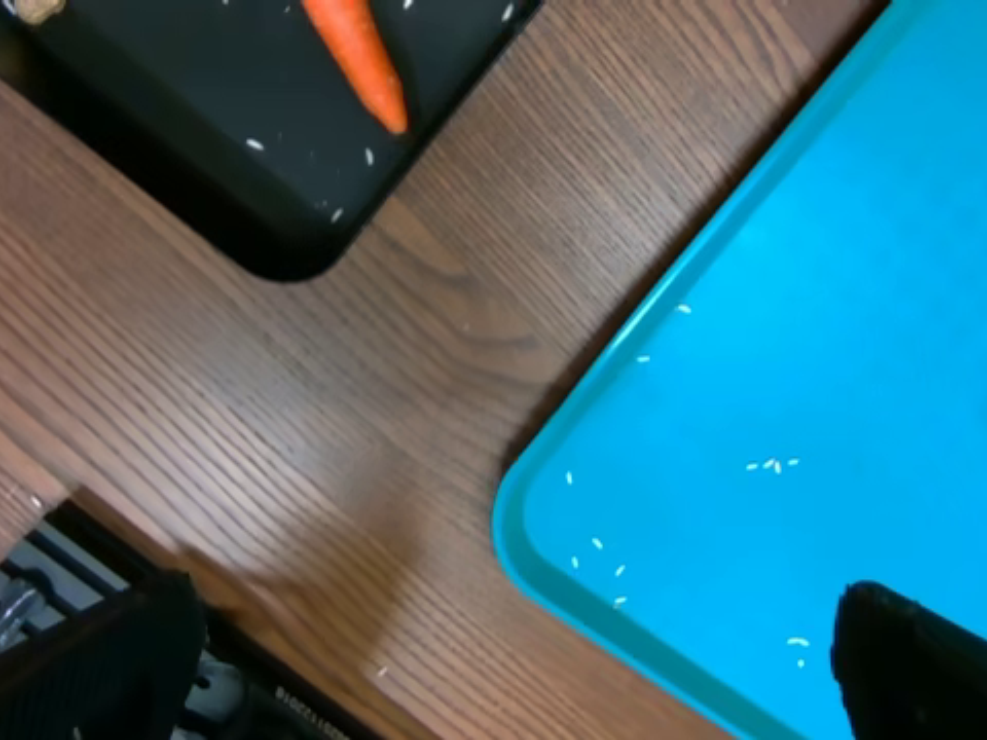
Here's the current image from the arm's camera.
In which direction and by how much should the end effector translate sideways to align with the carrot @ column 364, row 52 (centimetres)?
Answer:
Should be 5.6 cm to the left.
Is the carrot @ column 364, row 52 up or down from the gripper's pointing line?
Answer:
In the gripper's own frame, the vertical direction toward the carrot @ column 364, row 52 is up.
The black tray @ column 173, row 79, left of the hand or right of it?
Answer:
Looks like left.
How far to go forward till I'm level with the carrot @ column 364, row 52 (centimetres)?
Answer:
About 19.6 cm.
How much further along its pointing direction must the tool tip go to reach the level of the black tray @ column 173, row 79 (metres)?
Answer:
About 0.212 m, forward only.
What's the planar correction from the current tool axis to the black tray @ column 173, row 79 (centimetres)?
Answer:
It's 13.5 cm to the left and 6.1 cm up.
